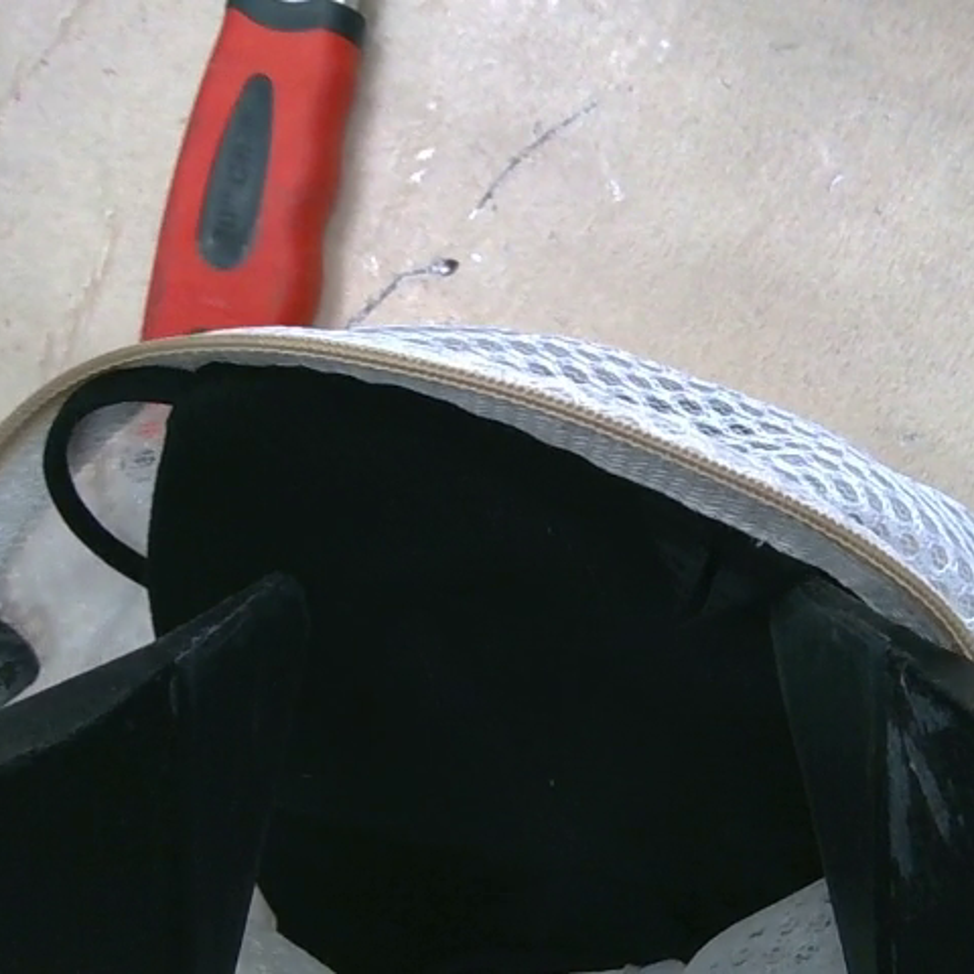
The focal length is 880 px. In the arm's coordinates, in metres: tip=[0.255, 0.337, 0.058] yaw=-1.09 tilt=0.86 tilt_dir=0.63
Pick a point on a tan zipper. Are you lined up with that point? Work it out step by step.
Tan zipper: pixel (319, 350)
Where the gripper would land if lowered vertically: (538, 591)
Error right in the image: about -0.020 m
Error up in the image: about 0.036 m
Image right, in the arm's axes = (cos(yaw), sin(yaw)) = (cos(-1.09), sin(-1.09)) = (0.462, -0.887)
Image up, in the arm's axes = (-sin(yaw), cos(yaw)) = (0.887, 0.462)
Move = error right * image right + error up * image up = -0.020 * (0.462, -0.887) + 0.036 * (0.887, 0.462) = (0.023, 0.034) m
Goal = tip + move = (0.255, 0.337) + (0.023, 0.034) = (0.278, 0.371) m
Distance to move = sqrt(0.023^2 + 0.034^2) = 0.041 m
Lined up (within 0.02 m)? 0.041 >= 0.02, so no
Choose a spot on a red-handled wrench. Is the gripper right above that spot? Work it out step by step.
Red-handled wrench: pixel (236, 274)
Where the gripper would land if lowered vertically: (538, 591)
Error right in the image: about -0.070 m
Error up in the image: about 0.061 m
Image right, in the arm's axes = (cos(yaw), sin(yaw)) = (cos(-1.09), sin(-1.09)) = (0.462, -0.887)
Image up, in the arm's axes = (-sin(yaw), cos(yaw)) = (0.887, 0.462)
Move = error right * image right + error up * image up = -0.070 * (0.462, -0.887) + 0.061 * (0.887, 0.462) = (0.022, 0.090) m
Goal = tip + move = (0.255, 0.337) + (0.022, 0.090) = (0.277, 0.427) m
Distance to move = sqrt(0.022^2 + 0.090^2) = 0.093 m
Lined up (within 0.02 m)? 0.093 >= 0.02, so no
